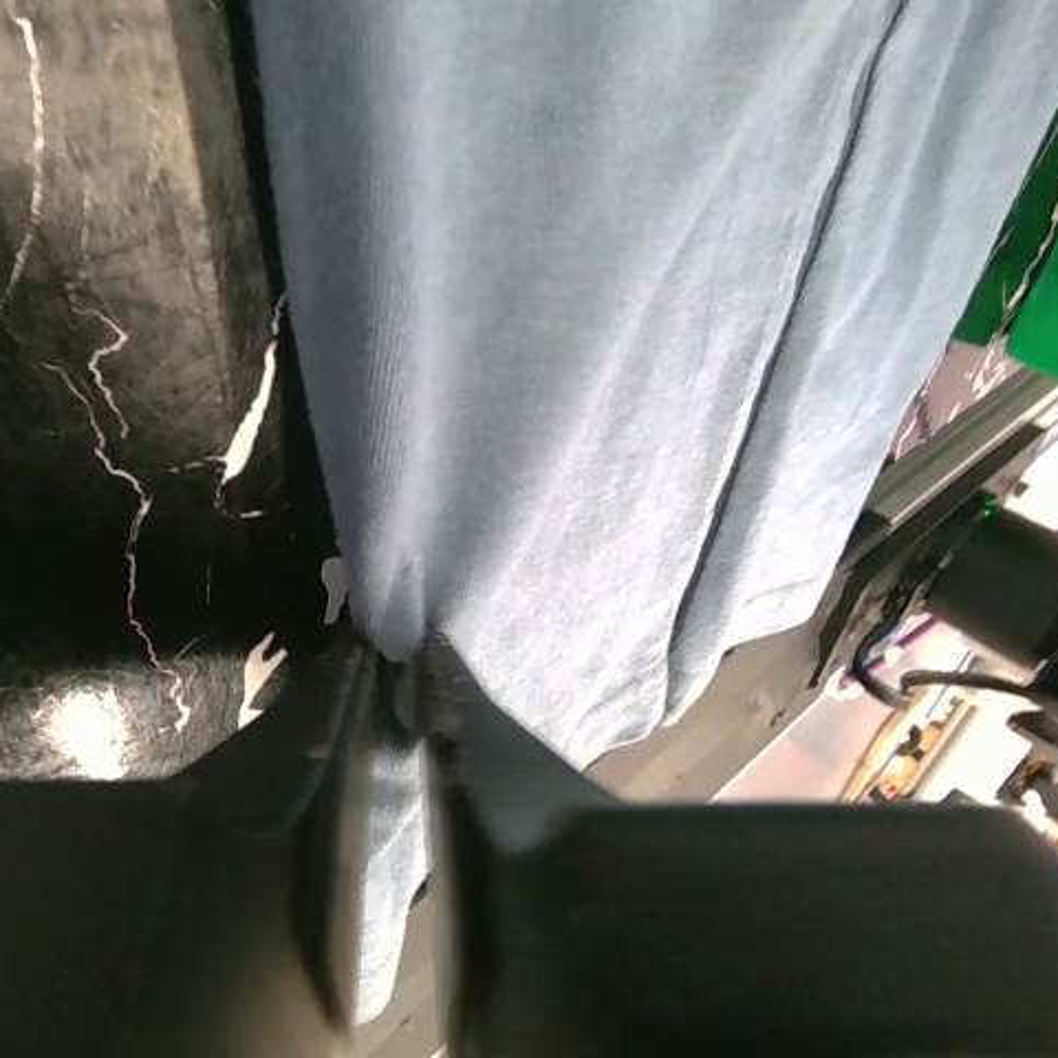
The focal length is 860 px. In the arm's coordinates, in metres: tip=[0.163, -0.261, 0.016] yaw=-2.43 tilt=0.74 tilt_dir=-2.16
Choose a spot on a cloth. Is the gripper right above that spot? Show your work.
Cloth: pixel (635, 258)
Going straight down, the gripper lands at: (395, 648)
Error right in the picture ~ 0.049 m
Error up in the picture ~ 0.058 m
Picture right, in the arm's axes = (cos(yaw), sin(yaw)) = (cos(-2.43), sin(-2.43)) = (-0.757, -0.653)
Picture up, in the arm's axes = (-sin(yaw), cos(yaw)) = (0.653, -0.757)
Move = error right * picture right + error up * picture up = 0.049 * (-0.757, -0.653) + 0.058 * (0.653, -0.757) = (0.001, -0.076) m
New position = tip + move = (0.163, -0.261) + (0.001, -0.076) = (0.164, -0.337) m
Distance to move = sqrt(0.001**2 + (-0.076)**2) = 0.076 m
Lined up (within 0.02 m)? 0.076 >= 0.02, so no
